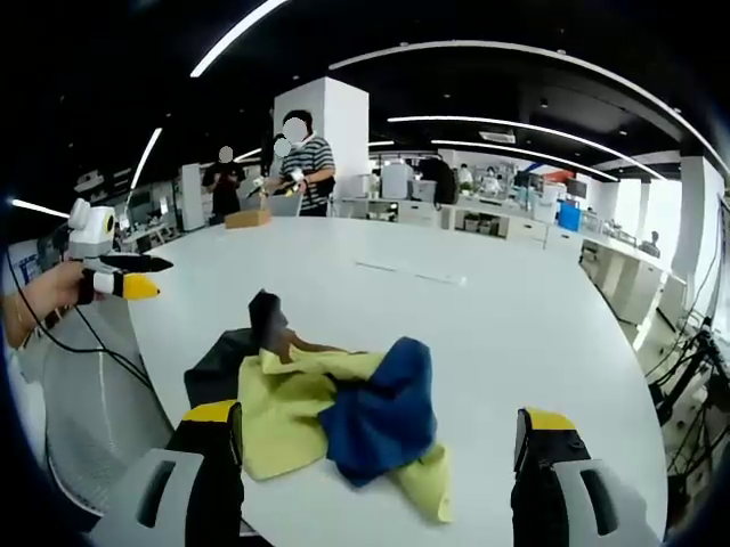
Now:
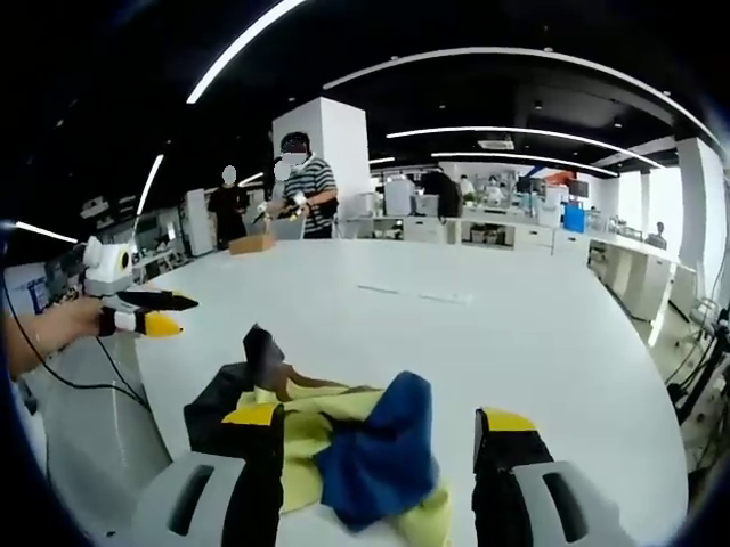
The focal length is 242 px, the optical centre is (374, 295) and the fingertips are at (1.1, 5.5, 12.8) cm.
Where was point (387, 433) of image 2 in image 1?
[387, 392]
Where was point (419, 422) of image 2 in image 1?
[419, 382]
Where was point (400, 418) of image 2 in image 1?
[402, 378]
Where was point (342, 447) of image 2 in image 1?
[346, 405]
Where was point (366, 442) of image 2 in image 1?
[369, 400]
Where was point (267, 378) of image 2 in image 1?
[273, 342]
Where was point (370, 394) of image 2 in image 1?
[373, 356]
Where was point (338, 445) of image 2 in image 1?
[342, 403]
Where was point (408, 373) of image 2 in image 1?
[408, 339]
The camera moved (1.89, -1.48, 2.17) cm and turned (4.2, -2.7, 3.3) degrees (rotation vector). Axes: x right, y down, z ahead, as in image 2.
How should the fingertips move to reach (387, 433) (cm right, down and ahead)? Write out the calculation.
In image 1: (387, 392)
Lens distortion: too large to triangulate
Depth ≈ 18.0 cm
Right of the camera ≈ 1.1 cm
Down from the camera ≈ 11.6 cm
Offset = (right, down, depth) - fingertips = (1.1, 11.6, 18.0) - (1.1, 5.5, 12.8) = (0.0, 6.1, 5.2) cm
Is that point where the fingertips would close? no
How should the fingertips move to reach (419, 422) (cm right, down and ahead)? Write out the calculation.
In image 1: (419, 382)
Lens distortion: too large to triangulate
Depth ≈ 17.6 cm
Right of the camera ≈ 3.7 cm
Down from the camera ≈ 10.4 cm
Offset = (right, down, depth) - fingertips = (3.7, 10.4, 17.6) - (1.1, 5.5, 12.8) = (2.6, 4.9, 4.8) cm
Is that point where the fingertips would close? no
